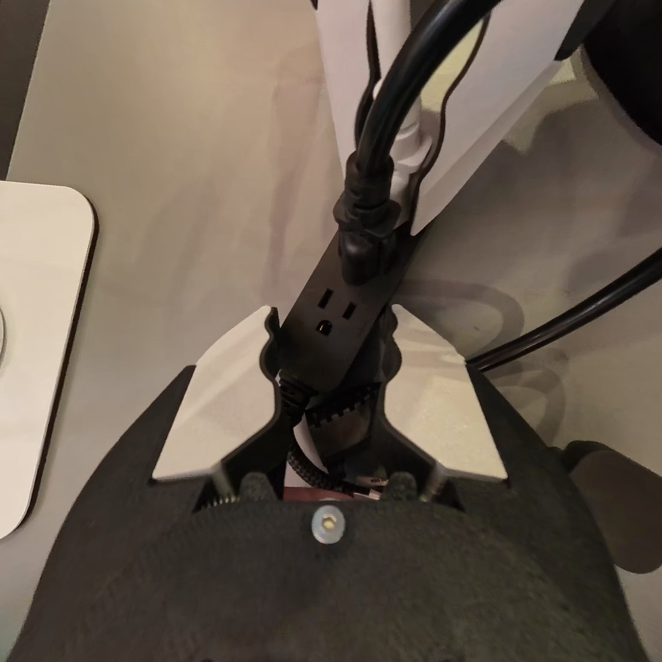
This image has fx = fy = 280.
(1) Determine whether pixel [579, 82] or pixel [380, 32] is closer to the camera. Answer in JSON.
Solution: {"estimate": "pixel [380, 32]"}
(2) What's the difference between how far pixel [299, 224] is and how far pixel [403, 111] is from the camera (millimetres)? Answer in JSON.
Solution: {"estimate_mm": 104}
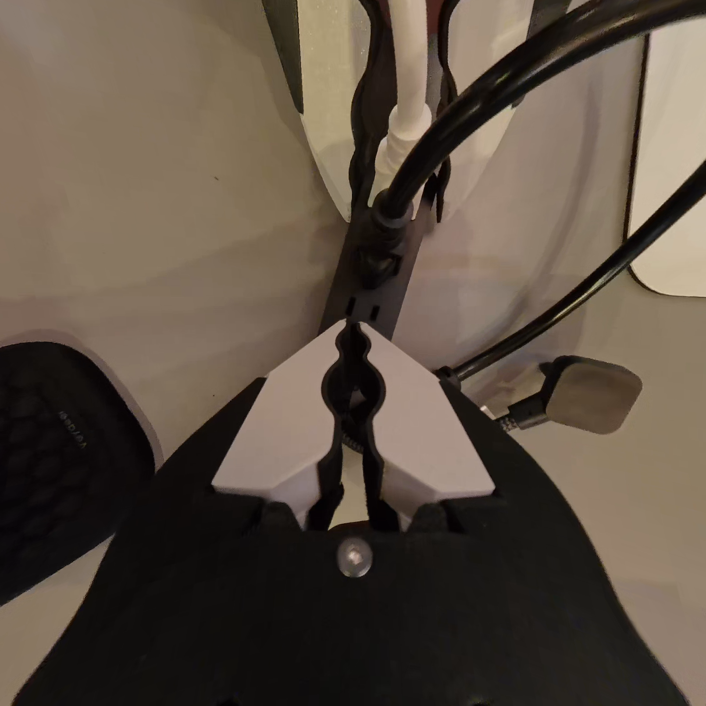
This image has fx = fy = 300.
(3) Determine whether pixel [352, 122] or pixel [632, 315] is closer to the camera. Answer in JSON.
Solution: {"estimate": "pixel [352, 122]"}
(4) What's the difference between how far pixel [556, 171] is and how far pixel [360, 325] is from the camera (millimetres)? Answer in JSON.
Solution: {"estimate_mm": 46}
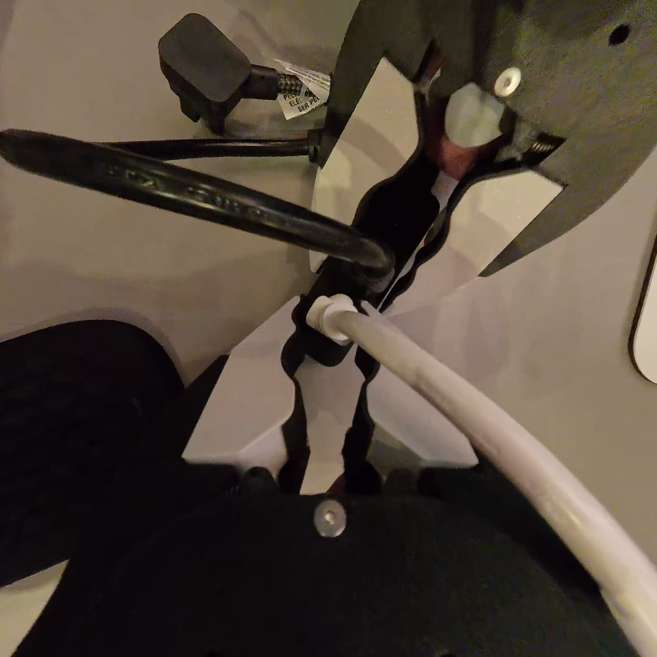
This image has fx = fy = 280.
(5) Determine whether pixel [327, 478] or pixel [373, 175] is closer to the camera. Answer in JSON.
Solution: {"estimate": "pixel [373, 175]"}
